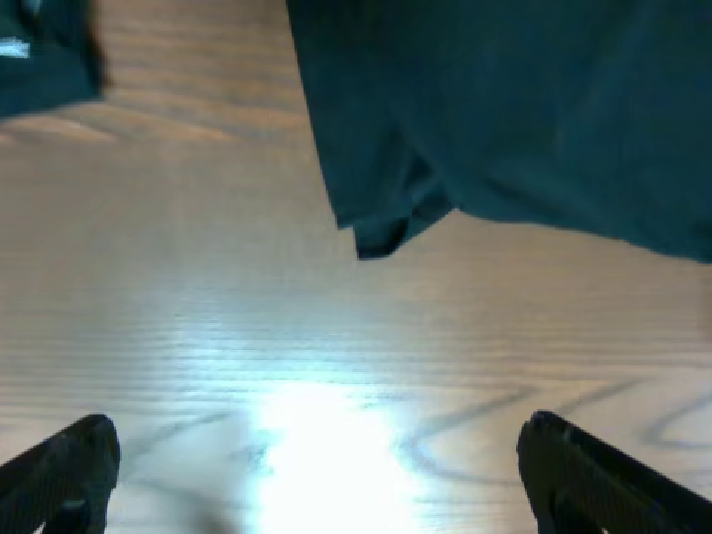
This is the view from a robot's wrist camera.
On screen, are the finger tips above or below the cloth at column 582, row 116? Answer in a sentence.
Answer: In the image, the finger tips are below the cloth at column 582, row 116.
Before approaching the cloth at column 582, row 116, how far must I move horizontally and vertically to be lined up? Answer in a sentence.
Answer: Adjust 178 mm right and 21 mm up.
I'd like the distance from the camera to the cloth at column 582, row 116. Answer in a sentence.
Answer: It's about 327 mm away.
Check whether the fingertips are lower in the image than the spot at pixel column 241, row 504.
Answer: No.
